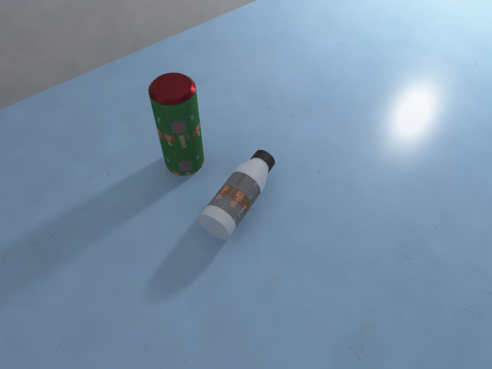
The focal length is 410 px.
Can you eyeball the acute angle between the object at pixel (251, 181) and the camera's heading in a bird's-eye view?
30°.
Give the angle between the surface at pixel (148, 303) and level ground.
0°.
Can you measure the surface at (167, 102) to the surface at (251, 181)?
13.5cm.
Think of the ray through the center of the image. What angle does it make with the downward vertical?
36°.
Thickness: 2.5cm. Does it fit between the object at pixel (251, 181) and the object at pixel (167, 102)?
Yes.
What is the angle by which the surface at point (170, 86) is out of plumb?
90°.
